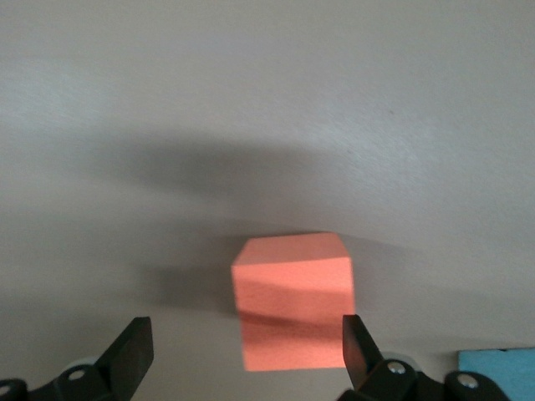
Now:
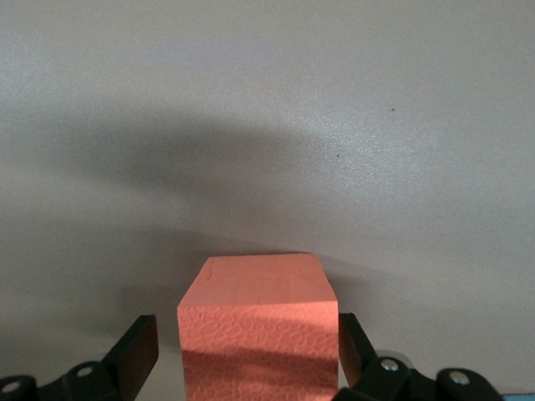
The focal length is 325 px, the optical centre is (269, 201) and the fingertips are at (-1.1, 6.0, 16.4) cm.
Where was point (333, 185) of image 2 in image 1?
[345, 176]
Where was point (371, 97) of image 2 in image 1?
[373, 103]
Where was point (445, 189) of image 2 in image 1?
[441, 174]
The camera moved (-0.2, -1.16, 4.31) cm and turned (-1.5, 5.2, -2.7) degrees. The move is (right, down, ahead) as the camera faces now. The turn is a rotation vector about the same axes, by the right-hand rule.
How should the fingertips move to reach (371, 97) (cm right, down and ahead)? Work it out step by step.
In image 1: (373, 103)
Lens distortion: small
With the camera's turn undone = (373, 103) rotated by (1.5, -5.2, 2.7) degrees = (347, 100)
Parallax in x = 347 - 371 = -24 px
Pixels from centre = 347 - 269 = 78 px
Depth = (focal length × move right - pixels from centre × move ahead) / parallax = (325 × (-0.2) - 78 × 4.31) / (-24) = (-65 - 336.18) / (-24) = -401.18 / (-24) = 16.7 cm
Right of the camera = (x - centre x) × depth / focal length = (371 - 269) × 16.7 / 325 = 5.2 cm
Down from the camera = (y - centre y) × depth / focal length = (97 - 201) × 16.7 / 325 = -5.3 cm
Offset = (right, down, depth) - fingertips = (5.2, -5.3, 16.7) - (-1.1, 6.0, 16.4) = (6.3, -11.3, 0.3) cm
If I closed now, would that point be between the fingertips? no
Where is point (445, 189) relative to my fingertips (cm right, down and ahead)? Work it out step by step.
In image 1: (441, 174)
Lens distortion: small
With the camera's turn undone = (441, 174) rotated by (1.5, -5.2, 2.7) degrees = (406, 174)
Parallax in x = 406 - 445 = -39 px
Pixels from centre = 406 - 269 = 137 px
Depth = (focal length × move right - pixels from centre × move ahead) / parallax = (325 × (-0.2) - 137 × 4.31) / (-39) = (-65 - 590.47) / (-39) = -655.47 / (-39) = 16.8 cm
Right of the camera = (x - centre x) × depth / focal length = (445 - 269) × 16.8 / 325 = 9.1 cm
Down from the camera = (y - centre y) × depth / focal length = (189 - 201) × 16.8 / 325 = -0.6 cm
Offset = (right, down, depth) - fingertips = (9.1, -0.6, 16.8) - (-1.1, 6.0, 16.4) = (10.2, -6.6, 0.4) cm
If I closed now, would that point be between the fingertips? no
